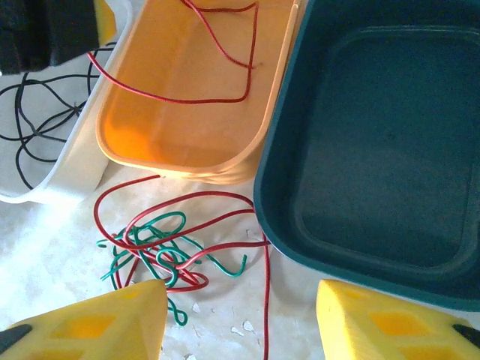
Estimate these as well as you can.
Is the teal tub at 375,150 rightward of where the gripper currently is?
yes
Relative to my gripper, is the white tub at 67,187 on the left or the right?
From what I can see, left.
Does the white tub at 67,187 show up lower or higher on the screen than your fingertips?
In the photo, the white tub at 67,187 appears higher than the fingertips.
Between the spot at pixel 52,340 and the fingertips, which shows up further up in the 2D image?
The fingertips are further up in the 2D image.
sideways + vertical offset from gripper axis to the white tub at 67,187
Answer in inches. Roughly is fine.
It's 7 inches left and 2 inches down in the gripper's frame.
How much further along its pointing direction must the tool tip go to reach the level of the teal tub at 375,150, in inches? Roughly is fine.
About 6 inches.
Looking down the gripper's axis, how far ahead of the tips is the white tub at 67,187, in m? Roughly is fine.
Approximately 0.19 meters.
